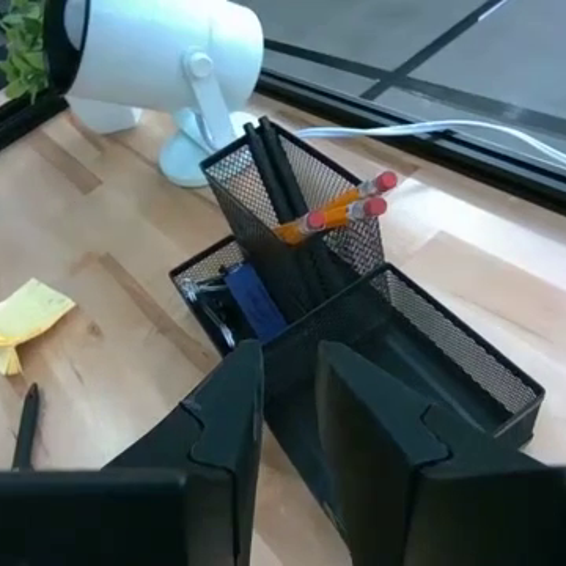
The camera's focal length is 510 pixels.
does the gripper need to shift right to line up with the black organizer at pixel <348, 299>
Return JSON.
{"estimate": true}
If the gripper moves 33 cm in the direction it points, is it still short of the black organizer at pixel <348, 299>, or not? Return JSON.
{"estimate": false}
